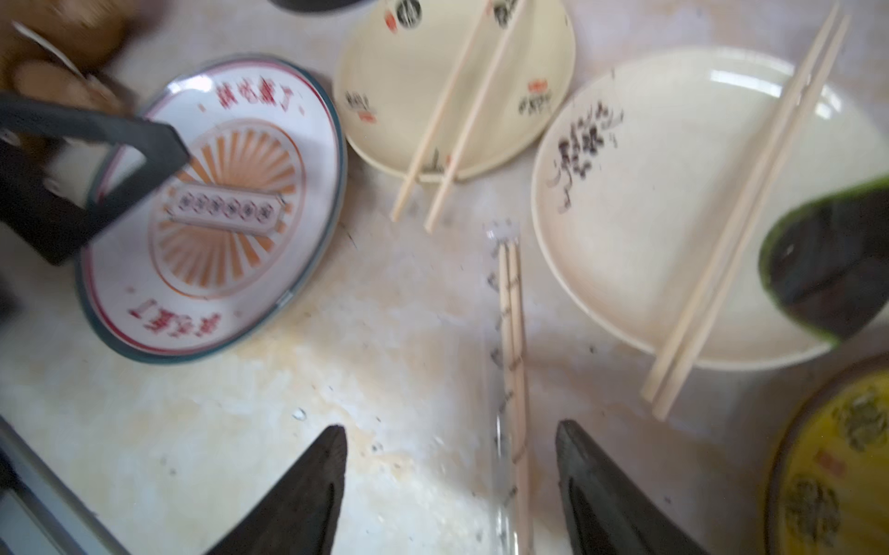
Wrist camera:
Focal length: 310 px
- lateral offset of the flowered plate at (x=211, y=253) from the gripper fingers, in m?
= left 0.162
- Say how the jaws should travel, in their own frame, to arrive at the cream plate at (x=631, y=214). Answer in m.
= right 0.098; up 0.039; forward 0.102
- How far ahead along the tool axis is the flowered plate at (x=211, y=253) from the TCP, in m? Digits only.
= 0.130
